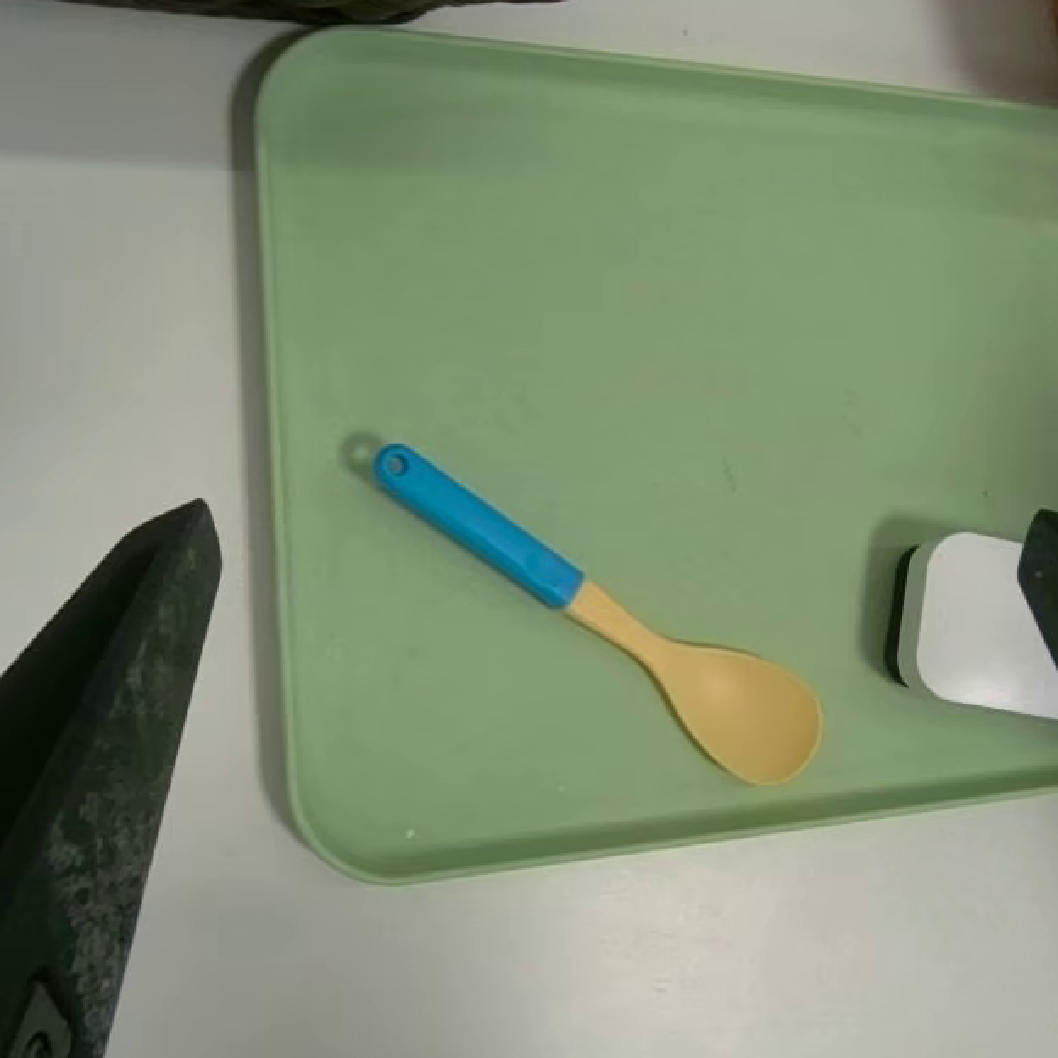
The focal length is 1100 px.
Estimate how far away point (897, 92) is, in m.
0.410
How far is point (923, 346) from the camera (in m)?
0.418
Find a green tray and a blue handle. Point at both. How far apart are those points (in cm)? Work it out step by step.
Green tray: pixel (772, 316), depth ≈ 39.9 cm
Blue handle: pixel (455, 511), depth ≈ 33.8 cm
Offset across the image ≈ 13.4 cm
Depth offset = 39.9 - 33.8 = 6.1 cm
Distance = √(offset across the image² + depth offset²) = √(13.4² + 6.1²) = 14.7 cm
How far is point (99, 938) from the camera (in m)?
0.087
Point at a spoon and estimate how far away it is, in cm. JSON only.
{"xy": [741, 702], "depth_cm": 37.9}
